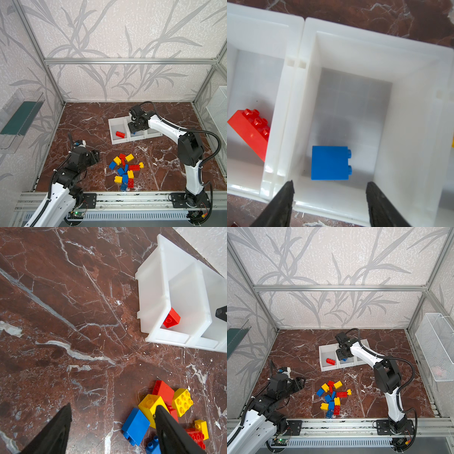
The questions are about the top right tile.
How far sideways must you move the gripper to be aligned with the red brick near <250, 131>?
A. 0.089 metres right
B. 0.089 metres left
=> B
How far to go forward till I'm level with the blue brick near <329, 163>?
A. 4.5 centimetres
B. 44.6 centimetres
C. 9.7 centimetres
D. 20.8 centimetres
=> A
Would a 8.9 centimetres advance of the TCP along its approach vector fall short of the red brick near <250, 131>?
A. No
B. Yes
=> A
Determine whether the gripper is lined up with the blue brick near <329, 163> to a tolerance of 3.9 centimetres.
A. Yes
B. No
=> A
